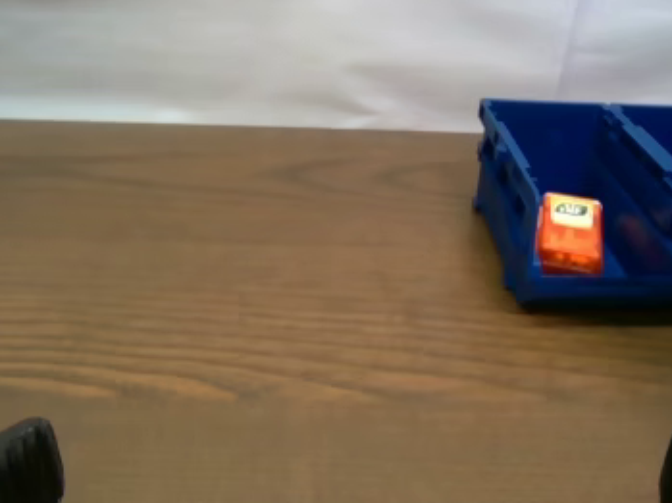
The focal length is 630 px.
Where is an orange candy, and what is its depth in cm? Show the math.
Location: (568, 220)
Edges: (538, 232), (601, 235)
Apparent size = √((601 − 538)² + (235 − 232)²) = 63 px
True size ≈ 3.9 cm
Depth = focal length × true size ÷ apparent size = 630 × 3.9 ÷ 63 = 39.0 cm
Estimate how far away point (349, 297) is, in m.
0.397
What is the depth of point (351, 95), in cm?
60.1
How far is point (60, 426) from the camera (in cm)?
30.5
